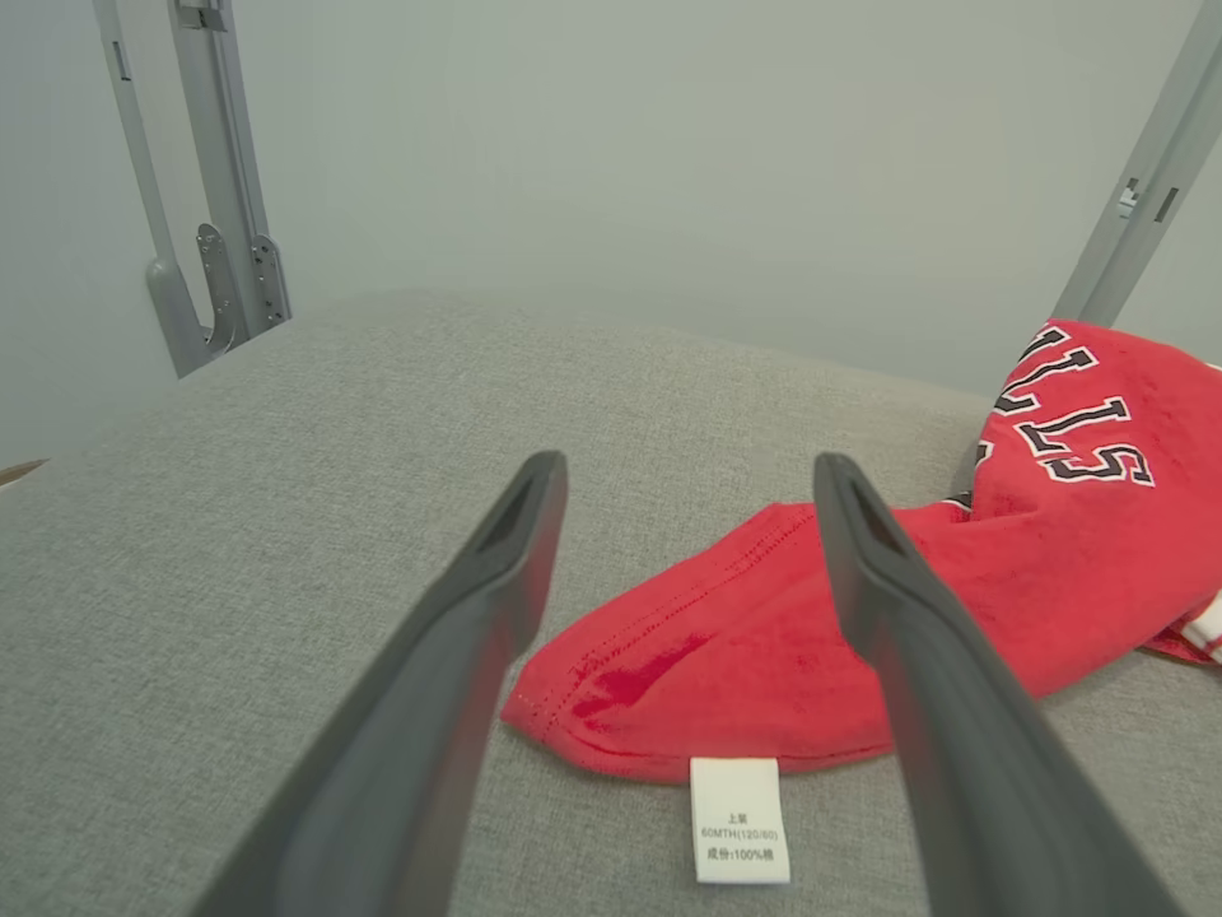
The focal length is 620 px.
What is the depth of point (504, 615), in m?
0.078
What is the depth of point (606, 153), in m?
0.676
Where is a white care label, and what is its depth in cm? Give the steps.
Pixel: (738, 819)
Opposite edges: (693, 823), (782, 819)
Size in pixels = sqrt((782 - 693)**2 + (823 - 819)**2) = 89 px
Real size ~ 2.5 cm
Distance = focal length * real size / size in pixels = 620 * 2.5 / 89 = 17.4 cm
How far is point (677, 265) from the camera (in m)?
0.729
